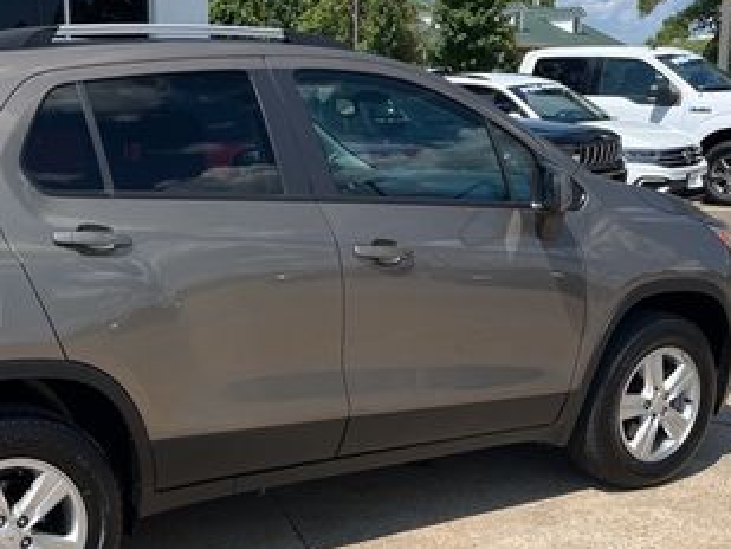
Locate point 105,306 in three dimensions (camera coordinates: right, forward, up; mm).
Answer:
(-770, 3472, -93)

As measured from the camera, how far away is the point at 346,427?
4.11 m

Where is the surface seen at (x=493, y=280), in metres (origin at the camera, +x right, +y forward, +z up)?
(0.45, 4.39, -0.02)

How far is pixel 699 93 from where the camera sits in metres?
15.4

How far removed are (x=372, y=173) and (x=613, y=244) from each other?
1.09m

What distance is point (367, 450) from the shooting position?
167 inches

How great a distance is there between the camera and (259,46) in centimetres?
411

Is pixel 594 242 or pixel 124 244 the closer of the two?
pixel 124 244

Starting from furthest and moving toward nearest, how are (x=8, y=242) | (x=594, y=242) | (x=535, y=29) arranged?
(x=535, y=29) → (x=594, y=242) → (x=8, y=242)

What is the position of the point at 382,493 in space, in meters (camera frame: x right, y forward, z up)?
(0.07, 4.92, -0.91)

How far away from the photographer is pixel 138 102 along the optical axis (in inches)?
147

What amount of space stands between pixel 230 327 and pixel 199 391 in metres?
0.22

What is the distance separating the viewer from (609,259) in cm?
473

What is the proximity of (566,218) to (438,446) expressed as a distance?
0.99 metres

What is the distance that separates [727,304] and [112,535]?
2846 mm

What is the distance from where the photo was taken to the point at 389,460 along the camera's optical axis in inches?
170

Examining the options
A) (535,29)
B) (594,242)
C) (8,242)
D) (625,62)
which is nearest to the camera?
(8,242)

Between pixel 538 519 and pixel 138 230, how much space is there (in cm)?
206

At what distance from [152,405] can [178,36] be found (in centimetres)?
127

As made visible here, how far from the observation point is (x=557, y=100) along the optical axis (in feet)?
46.9

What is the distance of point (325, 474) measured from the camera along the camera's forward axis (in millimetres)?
4177

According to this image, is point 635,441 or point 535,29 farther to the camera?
point 535,29
